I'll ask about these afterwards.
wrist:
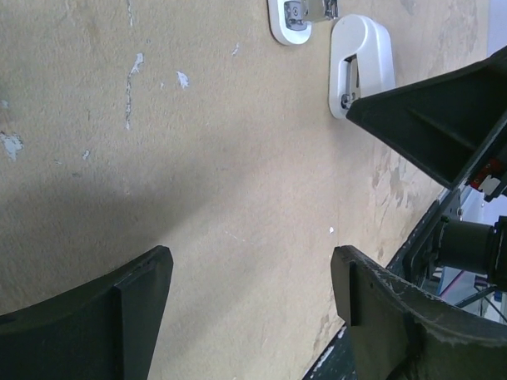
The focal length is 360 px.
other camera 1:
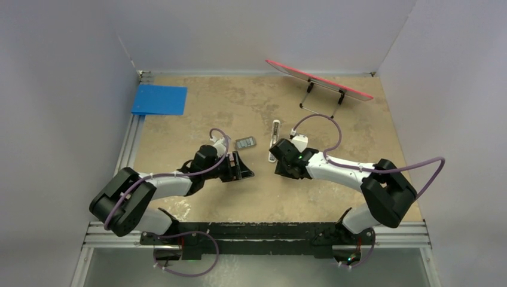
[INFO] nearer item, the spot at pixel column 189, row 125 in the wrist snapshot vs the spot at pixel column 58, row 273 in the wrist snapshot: the spot at pixel column 58, row 273 in the wrist snapshot
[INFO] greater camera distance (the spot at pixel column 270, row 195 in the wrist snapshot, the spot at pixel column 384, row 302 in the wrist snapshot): the spot at pixel column 270, row 195 in the wrist snapshot
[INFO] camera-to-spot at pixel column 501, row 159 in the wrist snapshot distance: 18 cm
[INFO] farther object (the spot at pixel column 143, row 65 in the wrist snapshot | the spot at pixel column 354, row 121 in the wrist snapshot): the spot at pixel column 354, row 121 in the wrist snapshot
